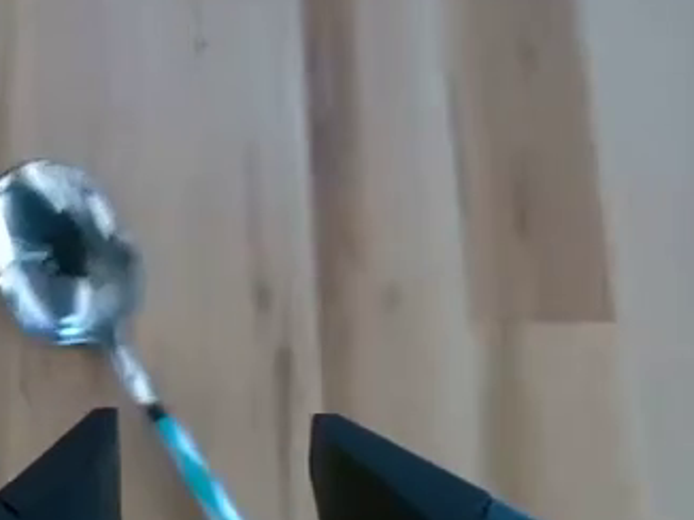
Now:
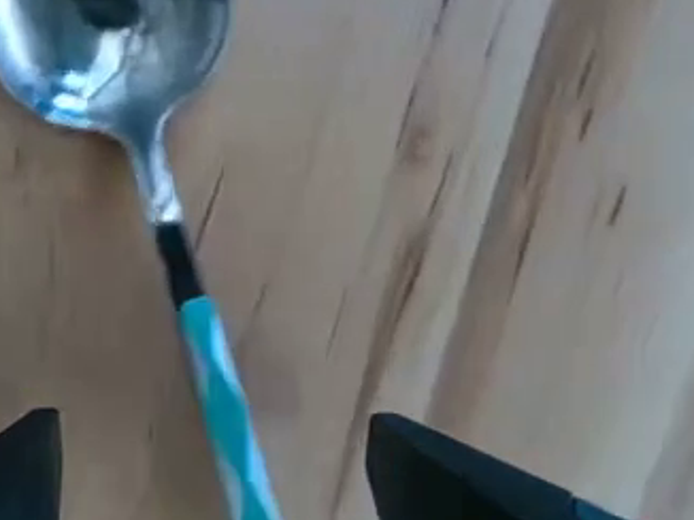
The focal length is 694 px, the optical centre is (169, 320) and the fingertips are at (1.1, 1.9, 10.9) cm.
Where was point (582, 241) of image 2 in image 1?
[381, 323]
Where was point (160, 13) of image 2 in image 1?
[103, 274]
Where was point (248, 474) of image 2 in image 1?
[223, 514]
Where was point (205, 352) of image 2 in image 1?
[176, 448]
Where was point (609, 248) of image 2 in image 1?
[399, 321]
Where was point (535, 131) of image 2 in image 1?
[328, 274]
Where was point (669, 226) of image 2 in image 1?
[428, 300]
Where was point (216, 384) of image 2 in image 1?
[188, 464]
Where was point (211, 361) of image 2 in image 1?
[182, 451]
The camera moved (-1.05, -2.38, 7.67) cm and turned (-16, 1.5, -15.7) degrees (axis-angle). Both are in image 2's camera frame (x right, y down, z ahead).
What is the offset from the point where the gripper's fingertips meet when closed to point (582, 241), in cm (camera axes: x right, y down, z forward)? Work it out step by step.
Match in image 1: (381, 323)
Lens distortion: small
Without the rotation = (381, 323) rotated by (16, -1.5, 15.7) degrees = (385, 185)
Shift in x = 385 - 582 = -197 px
Pixels from centre = 385 - 169 = 216 px
Depth = (focal length * move right - pixels from centre * move ahead) / shift = (694 * (-1.05) - 216 * 7.67) / (-197) = (-728.7 - 1656.72) / (-197) = -2385.42 / (-197) = 12.1 cm
Right of the camera = (x - centre x) * depth / focal length = (582 - 169) * 12.1 / 694 = 7.2 cm
Down from the camera = (y - centre y) * depth / focal length = (241 - 320) * 12.1 / 694 = -1.4 cm
From the fingertips = (right, down, depth) - fingertips = (7.2, -1.4, 12.1) - (1.1, 1.9, 10.9) = (6.1, -3.3, 1.2) cm
Would closing now pinch that exact spot? no
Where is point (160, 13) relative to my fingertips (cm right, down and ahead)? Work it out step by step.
Match in image 1: (103, 274)
Lens distortion: small
Without the rotation = (103, 274) rotated by (16, -1.5, 15.7) degrees = (124, 52)
Shift in y = 52 - 13 = 39 px
Pixels from centre = 52 - 320 = -268 px
Depth = (focal length * move down - pixels from centre * move ahead) / shift = (694 * (-2.38) - (-268) * 7.67) / 39 = (-1651.72 - (-2055.56)) / 39 = 403.84 / 39 = 10.4 cm
Right of the camera = (x - centre x) * depth / focal length = (160 - 169) * 10.4 / 694 = -0.1 cm
Down from the camera = (y - centre y) * depth / focal length = (13 - 320) * 10.4 / 694 = -4.6 cm
From the fingertips = (right, down, depth) - fingertips = (-0.1, -4.6, 10.4) - (1.1, 1.9, 10.9) = (-1.2, -6.5, -0.5) cm
Would closing now pinch that exact spot? no
